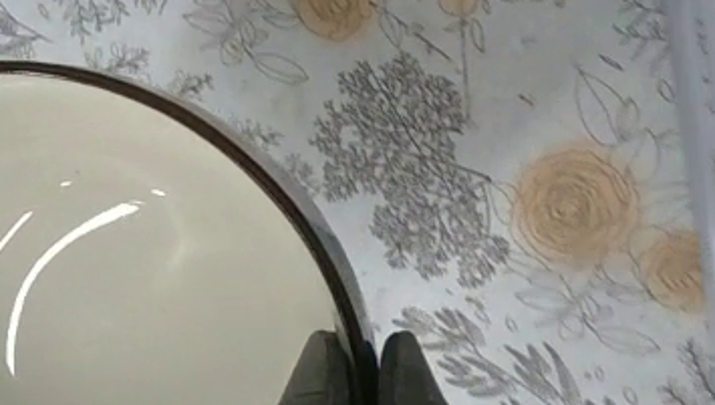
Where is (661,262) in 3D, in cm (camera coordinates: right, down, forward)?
(9.9, 2.0, 28.2)

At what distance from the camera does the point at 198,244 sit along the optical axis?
0.543ft

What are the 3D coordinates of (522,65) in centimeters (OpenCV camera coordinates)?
(5.3, -4.4, 28.1)

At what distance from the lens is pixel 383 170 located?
11.95 inches

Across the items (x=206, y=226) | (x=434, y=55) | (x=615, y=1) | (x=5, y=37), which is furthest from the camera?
(x=5, y=37)

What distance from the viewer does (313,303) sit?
14.1 centimetres

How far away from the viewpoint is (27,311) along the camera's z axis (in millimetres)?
169

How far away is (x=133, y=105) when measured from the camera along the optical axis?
129 mm

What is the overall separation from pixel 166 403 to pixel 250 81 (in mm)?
162

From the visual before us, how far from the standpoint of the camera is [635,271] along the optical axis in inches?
11.23

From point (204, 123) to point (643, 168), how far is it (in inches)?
7.40

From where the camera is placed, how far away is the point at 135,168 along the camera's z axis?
0.518ft

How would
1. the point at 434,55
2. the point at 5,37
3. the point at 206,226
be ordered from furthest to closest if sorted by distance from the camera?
1. the point at 5,37
2. the point at 434,55
3. the point at 206,226

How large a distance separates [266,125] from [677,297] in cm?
15.2

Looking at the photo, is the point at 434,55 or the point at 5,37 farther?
the point at 5,37

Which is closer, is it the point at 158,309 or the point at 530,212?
the point at 158,309

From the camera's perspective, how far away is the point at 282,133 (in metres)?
0.312

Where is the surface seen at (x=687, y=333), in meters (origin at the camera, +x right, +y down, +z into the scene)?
(0.109, 0.043, 0.285)

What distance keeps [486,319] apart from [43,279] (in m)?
0.175

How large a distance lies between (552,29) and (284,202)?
0.568ft

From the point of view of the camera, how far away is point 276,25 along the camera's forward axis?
0.993 feet

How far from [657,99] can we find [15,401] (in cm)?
20.2

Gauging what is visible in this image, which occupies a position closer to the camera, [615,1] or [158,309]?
[158,309]
